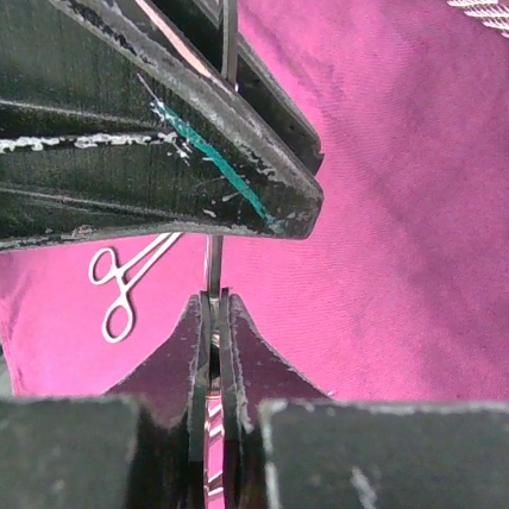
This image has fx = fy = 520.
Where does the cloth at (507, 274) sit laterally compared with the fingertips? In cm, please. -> 10.6 cm to the right
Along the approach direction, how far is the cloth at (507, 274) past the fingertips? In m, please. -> 0.030 m
